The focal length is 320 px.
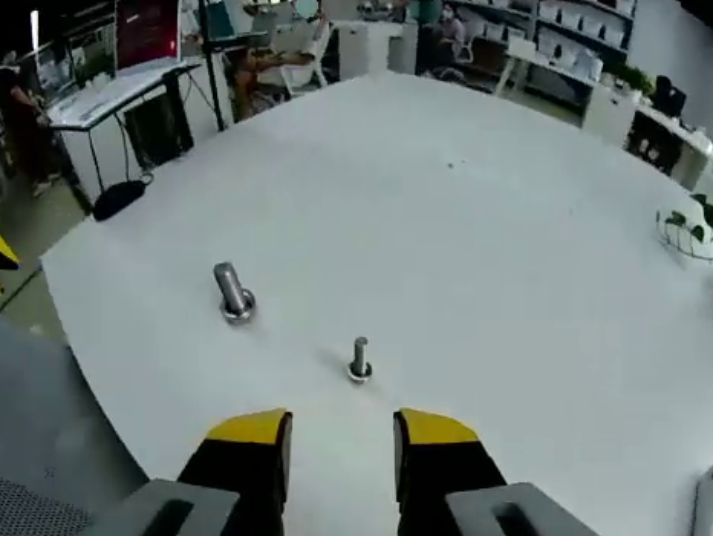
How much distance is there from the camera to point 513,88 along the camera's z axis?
3.839 m

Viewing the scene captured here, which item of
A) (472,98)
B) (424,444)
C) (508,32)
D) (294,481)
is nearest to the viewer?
(424,444)

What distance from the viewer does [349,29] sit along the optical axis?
9.567 ft

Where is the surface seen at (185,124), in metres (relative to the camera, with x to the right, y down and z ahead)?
(-0.471, -0.409, 0.758)

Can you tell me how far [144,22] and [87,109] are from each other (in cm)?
26.4

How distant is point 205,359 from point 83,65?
397.7 cm

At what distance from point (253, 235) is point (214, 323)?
0.452 feet

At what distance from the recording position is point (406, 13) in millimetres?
3281

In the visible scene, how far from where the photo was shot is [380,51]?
314.1 centimetres

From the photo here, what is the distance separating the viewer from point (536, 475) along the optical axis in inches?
7.94

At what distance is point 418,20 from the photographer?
10.662 feet

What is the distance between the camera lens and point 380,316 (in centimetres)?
31.8

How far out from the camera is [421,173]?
1.667 feet

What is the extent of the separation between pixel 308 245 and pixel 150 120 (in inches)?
86.78

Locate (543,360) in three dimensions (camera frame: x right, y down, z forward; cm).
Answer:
(19.1, 9.1, 27.9)

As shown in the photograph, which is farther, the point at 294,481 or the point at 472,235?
the point at 472,235

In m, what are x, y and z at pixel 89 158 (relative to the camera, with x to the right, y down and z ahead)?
(-1.670, -0.713, 1.448)

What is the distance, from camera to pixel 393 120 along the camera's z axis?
0.676m

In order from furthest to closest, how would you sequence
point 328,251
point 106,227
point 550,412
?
1. point 106,227
2. point 328,251
3. point 550,412

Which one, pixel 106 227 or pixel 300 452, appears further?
pixel 106 227

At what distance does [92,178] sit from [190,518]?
2.324 m

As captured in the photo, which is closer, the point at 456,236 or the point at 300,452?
the point at 300,452

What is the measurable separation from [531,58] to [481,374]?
287.0 cm
